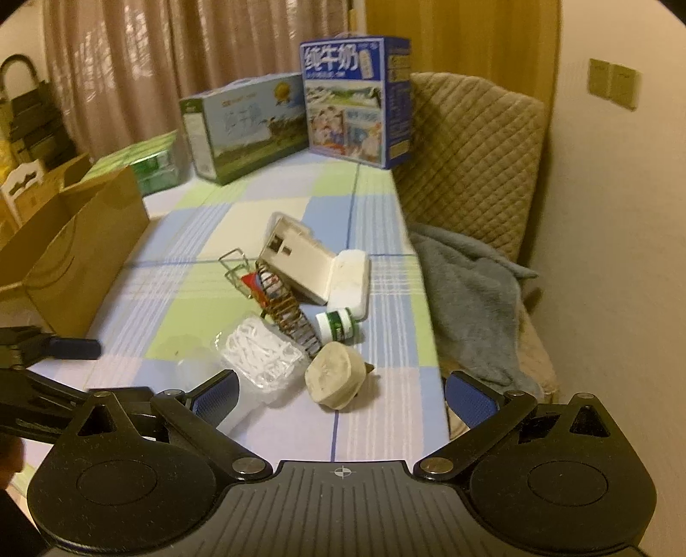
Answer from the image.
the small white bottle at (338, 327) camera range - 300 millimetres
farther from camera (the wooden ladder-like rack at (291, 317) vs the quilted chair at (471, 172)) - the quilted chair
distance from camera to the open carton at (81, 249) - 332 millimetres
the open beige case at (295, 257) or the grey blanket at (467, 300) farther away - the grey blanket
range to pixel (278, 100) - 620 millimetres
